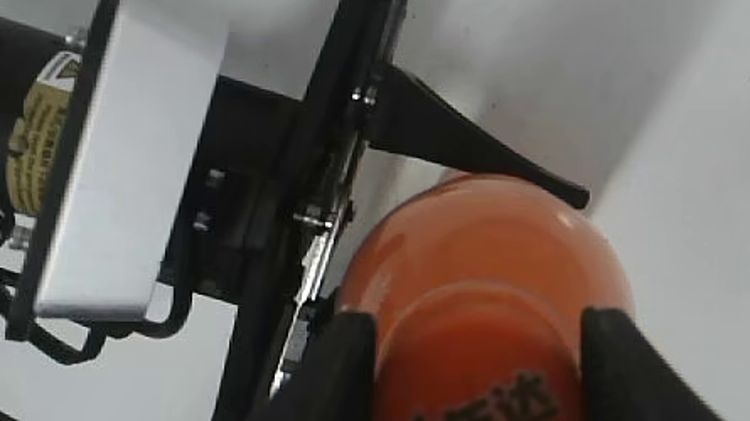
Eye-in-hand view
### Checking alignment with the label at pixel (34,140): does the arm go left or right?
left

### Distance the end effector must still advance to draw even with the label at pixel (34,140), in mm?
120 mm

